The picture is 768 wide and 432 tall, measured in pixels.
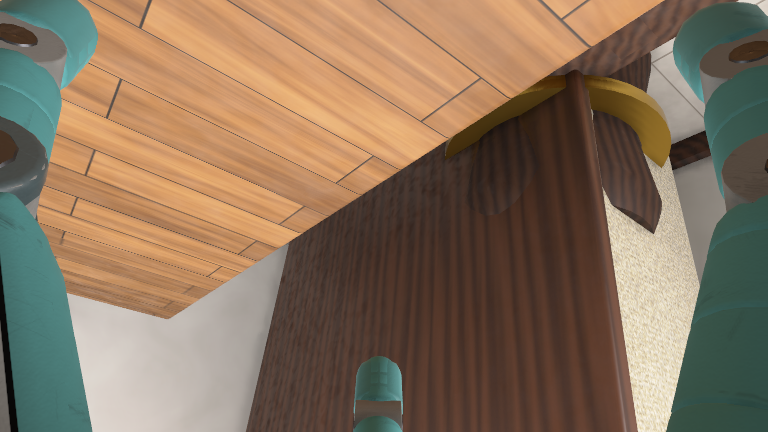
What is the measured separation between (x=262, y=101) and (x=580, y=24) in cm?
33.2

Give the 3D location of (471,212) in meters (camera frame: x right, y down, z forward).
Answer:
(0.221, -0.009, 1.190)

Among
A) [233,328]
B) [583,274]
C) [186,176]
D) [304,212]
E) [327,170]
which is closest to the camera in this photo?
[327,170]

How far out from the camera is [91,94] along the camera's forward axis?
0.550 metres

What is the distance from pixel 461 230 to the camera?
47.05 inches

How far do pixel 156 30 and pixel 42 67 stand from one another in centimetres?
40.8

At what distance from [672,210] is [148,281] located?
134.1 cm

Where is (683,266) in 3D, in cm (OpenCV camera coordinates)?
(73.7, 12.4, 115.8)

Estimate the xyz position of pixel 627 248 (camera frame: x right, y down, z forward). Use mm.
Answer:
(517, 69, 1000)

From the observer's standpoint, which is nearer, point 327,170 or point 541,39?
point 541,39

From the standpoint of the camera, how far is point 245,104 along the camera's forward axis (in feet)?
1.761

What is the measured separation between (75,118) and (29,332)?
646 millimetres

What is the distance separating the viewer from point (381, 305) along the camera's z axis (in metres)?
1.356

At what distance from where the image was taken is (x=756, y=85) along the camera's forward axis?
0.097 meters

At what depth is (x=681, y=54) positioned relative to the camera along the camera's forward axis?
5.07 inches

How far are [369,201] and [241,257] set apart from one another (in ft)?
2.556

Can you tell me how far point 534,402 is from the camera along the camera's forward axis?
0.846 m

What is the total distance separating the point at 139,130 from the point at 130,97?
0.064m

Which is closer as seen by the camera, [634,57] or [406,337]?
[634,57]

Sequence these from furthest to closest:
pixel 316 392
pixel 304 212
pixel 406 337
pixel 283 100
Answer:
pixel 316 392 > pixel 406 337 > pixel 304 212 > pixel 283 100

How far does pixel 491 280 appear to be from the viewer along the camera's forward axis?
1.045 m

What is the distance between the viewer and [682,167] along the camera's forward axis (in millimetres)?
1687

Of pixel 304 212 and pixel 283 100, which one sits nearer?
pixel 283 100
